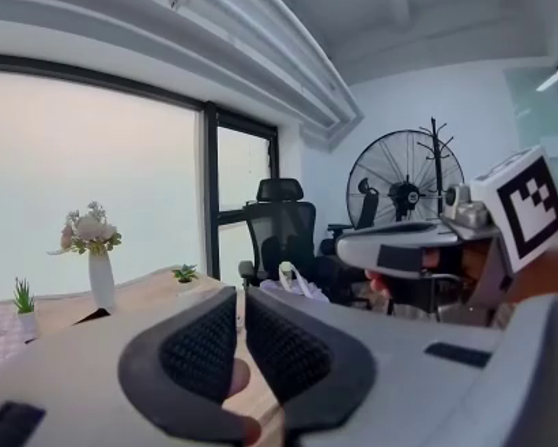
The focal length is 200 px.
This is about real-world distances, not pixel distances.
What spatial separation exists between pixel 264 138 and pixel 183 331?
2132 mm

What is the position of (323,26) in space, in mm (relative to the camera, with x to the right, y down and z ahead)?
(738, -2613, 2053)

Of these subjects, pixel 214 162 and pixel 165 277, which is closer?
pixel 165 277

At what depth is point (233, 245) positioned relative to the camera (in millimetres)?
1734

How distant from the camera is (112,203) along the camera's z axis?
3.015 ft

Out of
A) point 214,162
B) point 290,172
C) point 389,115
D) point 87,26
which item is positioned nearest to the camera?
point 87,26

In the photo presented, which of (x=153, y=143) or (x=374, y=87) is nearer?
(x=153, y=143)

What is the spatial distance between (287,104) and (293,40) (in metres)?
0.805

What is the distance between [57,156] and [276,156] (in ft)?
6.276

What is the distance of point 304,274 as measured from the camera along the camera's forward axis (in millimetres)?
1516

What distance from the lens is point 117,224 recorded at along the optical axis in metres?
0.959

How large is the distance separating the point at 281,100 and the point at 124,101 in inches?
52.31

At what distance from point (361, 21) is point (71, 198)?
141.64 inches

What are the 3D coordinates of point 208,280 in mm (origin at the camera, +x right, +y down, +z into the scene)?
(-281, 240, 815)

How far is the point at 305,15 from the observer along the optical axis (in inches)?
72.29

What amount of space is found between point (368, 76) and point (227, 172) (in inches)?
97.32

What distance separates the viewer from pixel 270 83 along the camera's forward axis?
4.937 ft

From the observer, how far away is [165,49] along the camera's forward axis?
28.78 inches

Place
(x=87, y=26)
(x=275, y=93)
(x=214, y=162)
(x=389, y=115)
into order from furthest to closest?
(x=389, y=115) > (x=275, y=93) > (x=214, y=162) > (x=87, y=26)

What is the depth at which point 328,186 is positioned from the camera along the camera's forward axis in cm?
287.0

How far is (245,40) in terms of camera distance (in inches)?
36.21

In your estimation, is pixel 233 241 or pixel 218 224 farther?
pixel 233 241

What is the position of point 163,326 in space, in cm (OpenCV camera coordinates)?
(-4.6, 4.5, 7.6)
